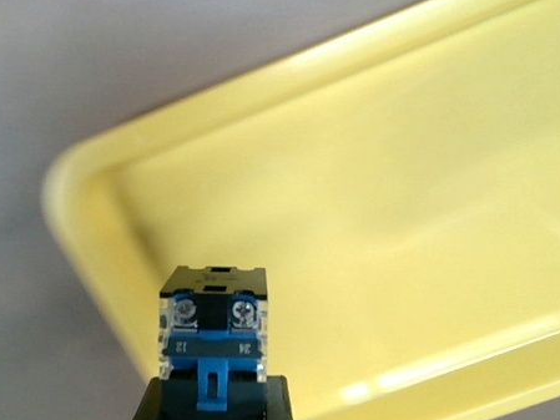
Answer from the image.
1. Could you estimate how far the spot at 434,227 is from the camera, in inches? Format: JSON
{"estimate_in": 11.6}
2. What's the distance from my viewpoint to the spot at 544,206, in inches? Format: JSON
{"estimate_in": 11.8}
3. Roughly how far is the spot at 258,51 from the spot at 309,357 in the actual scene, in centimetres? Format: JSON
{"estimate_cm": 19.5}
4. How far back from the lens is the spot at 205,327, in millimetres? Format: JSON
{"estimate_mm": 133}
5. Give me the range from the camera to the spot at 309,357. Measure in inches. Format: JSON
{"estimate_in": 12.6}
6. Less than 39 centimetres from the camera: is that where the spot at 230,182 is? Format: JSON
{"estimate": true}
